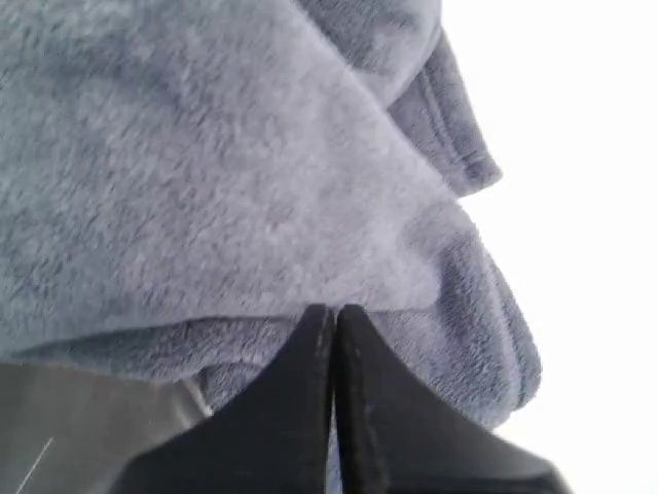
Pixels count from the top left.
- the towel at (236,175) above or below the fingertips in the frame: Above.
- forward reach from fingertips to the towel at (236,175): 0.039 metres.
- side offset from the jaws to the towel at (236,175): 0.027 metres left.
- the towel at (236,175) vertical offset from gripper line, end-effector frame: 0.037 metres up.
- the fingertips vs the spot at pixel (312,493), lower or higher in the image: Higher.
